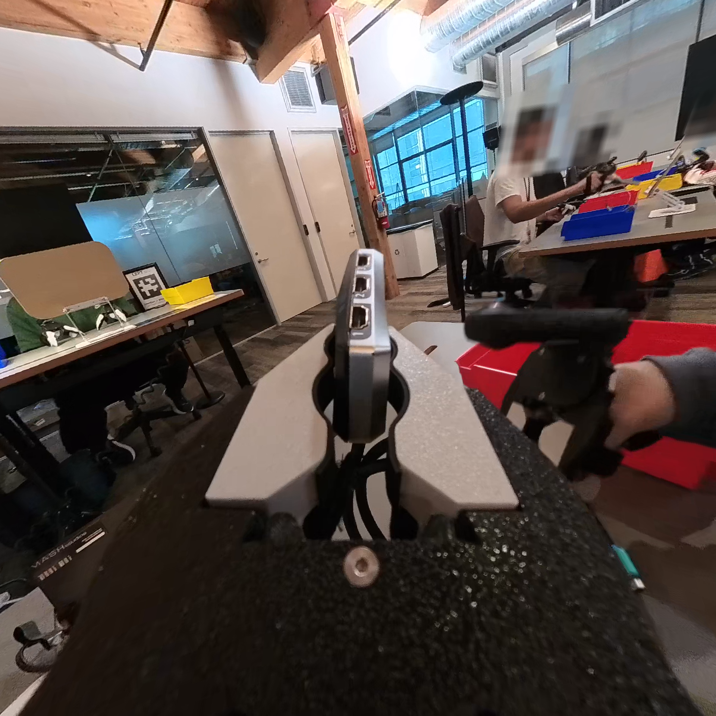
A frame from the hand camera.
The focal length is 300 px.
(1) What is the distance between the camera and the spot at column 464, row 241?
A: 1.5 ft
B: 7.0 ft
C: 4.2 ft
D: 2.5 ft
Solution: B
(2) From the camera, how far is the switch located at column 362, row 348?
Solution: 0.3 ft
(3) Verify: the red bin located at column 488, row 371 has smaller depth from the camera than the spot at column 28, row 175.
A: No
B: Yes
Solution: B
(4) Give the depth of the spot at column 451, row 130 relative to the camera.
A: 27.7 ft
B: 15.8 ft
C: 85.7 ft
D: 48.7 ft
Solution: B
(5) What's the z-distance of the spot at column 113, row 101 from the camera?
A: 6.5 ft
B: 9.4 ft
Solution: B
